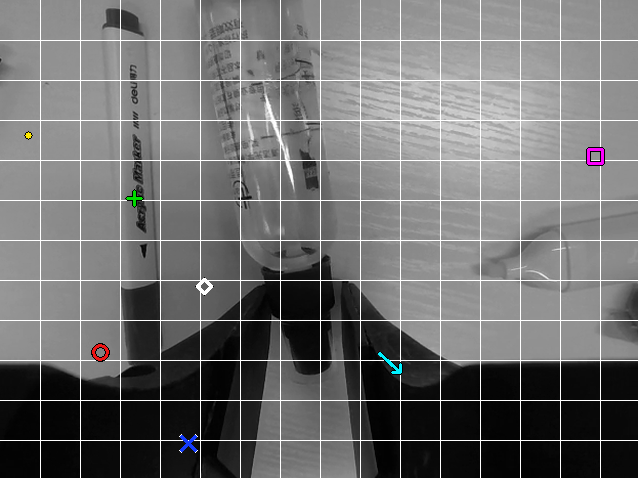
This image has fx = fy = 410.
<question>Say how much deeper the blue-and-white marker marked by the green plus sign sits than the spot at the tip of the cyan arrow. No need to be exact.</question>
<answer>My estimate is 69 mm.</answer>
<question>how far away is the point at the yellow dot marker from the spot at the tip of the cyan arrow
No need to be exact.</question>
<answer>Roughly 150 mm.</answer>
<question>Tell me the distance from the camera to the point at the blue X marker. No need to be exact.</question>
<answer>60 mm or so.</answer>
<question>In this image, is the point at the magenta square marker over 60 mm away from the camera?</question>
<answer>yep</answer>
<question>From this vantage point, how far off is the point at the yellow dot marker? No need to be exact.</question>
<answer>Roughly 143 mm from the viewpoint.</answer>
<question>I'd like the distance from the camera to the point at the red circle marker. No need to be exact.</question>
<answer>Its depth is about 157 mm.</answer>
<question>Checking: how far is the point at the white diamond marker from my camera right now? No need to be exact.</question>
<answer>Somewhere near 152 mm.</answer>
